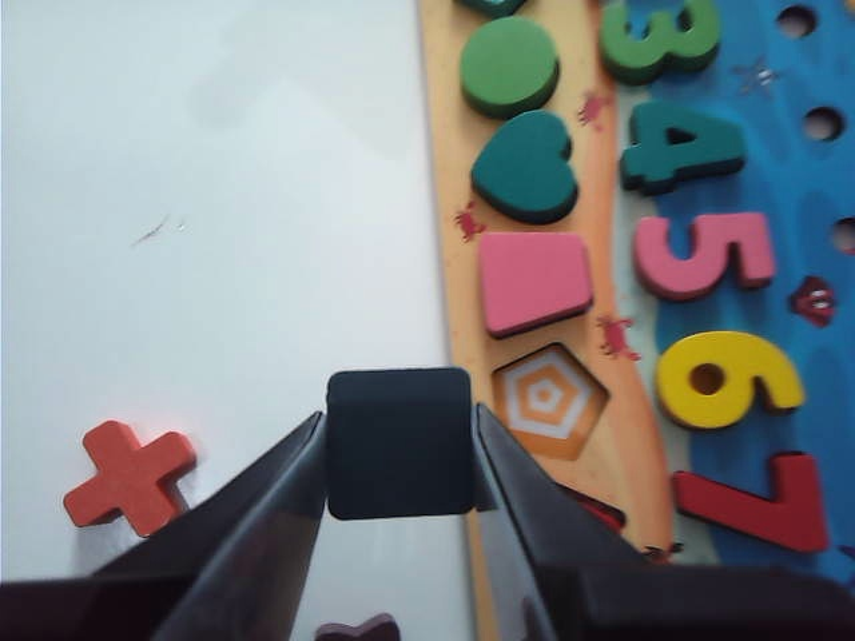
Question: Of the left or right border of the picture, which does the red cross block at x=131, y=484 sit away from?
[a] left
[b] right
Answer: [b] right

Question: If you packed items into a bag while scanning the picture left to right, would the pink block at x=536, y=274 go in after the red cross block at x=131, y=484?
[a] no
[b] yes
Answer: [b] yes

